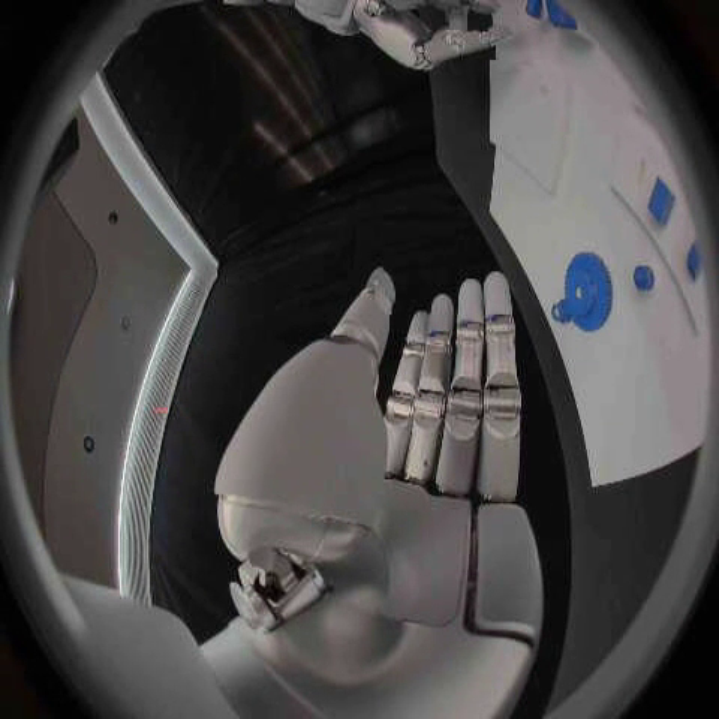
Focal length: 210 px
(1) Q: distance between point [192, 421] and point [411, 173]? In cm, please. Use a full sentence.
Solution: The direct distance between point [192, 421] and point [411, 173] works out to 172.9 cm.
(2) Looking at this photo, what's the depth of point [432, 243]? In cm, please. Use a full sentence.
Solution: The camera sees point [432, 243] at a depth of 82.4 cm.
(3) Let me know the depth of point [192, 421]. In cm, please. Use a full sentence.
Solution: Looking through the camera, point [192, 421] is about 86.3 cm away.
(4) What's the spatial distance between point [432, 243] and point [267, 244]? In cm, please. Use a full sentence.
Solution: The real-world distance between point [432, 243] and point [267, 244] is approximately 107.8 cm.
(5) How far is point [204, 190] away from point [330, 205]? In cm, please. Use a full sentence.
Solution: The straight-line distance between point [204, 190] and point [330, 205] is 92.9 cm.
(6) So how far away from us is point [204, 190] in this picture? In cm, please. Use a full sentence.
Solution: The image puts point [204, 190] at a depth of 97.1 cm.
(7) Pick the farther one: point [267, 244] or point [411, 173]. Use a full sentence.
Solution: Of point [267, 244] and point [411, 173], the more remote from the camera is point [267, 244].
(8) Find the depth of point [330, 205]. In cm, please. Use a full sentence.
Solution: Point [330, 205] is at a depth of 113.0 cm.
